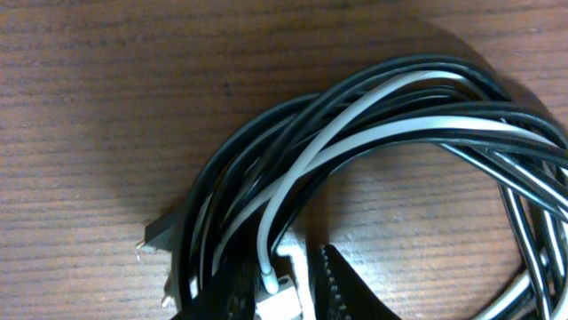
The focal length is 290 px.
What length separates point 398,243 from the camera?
0.323 feet

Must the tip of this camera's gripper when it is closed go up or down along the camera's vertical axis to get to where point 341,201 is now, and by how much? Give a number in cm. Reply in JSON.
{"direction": "up", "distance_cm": 2.1}

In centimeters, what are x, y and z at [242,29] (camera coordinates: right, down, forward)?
(-1.2, -3.5, 7.7)

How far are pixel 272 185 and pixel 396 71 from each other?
0.149ft

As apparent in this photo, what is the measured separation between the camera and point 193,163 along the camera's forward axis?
8.7cm

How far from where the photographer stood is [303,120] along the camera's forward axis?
7.8cm

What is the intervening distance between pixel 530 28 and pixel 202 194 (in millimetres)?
103

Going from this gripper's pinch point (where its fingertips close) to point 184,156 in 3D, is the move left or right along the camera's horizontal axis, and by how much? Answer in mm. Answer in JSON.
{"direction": "left", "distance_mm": 30}

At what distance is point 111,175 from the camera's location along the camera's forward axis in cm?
8.8

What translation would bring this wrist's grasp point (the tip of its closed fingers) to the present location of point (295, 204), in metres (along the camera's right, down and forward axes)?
(0.004, -0.020, -0.008)

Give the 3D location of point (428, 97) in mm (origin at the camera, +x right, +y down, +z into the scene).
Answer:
(40, -18, 80)

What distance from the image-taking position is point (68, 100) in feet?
0.264

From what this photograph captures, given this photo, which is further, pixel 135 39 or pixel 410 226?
pixel 410 226

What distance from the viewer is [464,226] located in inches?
3.83

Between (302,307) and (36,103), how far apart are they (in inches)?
4.13

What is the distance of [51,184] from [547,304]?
16.9cm

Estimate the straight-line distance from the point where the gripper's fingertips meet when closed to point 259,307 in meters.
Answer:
0.017

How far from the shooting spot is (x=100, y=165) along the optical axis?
8.7cm

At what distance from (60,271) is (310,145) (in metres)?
0.096

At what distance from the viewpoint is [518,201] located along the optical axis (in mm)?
93

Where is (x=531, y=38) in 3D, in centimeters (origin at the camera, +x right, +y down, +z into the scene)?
(6.9, -3.4, 8.0)

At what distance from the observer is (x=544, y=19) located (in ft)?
0.258
